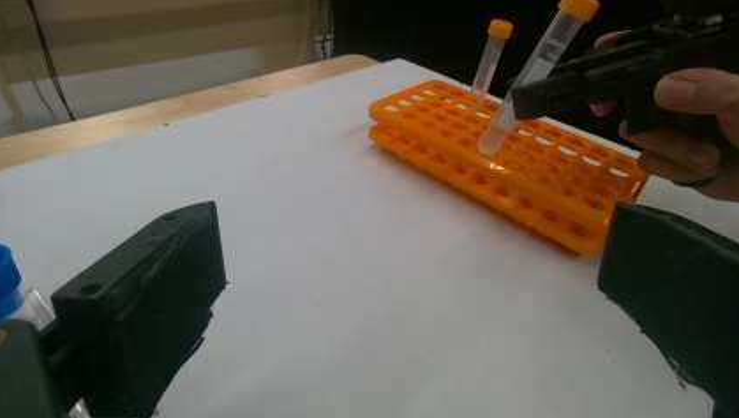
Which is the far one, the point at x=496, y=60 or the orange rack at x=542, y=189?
The point at x=496, y=60.
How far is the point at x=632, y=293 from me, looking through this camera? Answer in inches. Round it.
3 inches.
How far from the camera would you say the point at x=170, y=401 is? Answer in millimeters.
196 millimeters.
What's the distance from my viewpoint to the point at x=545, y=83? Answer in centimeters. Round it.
24 centimeters.
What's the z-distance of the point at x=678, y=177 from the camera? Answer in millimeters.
265 millimeters.
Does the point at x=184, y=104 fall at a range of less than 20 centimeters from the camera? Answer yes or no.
No.
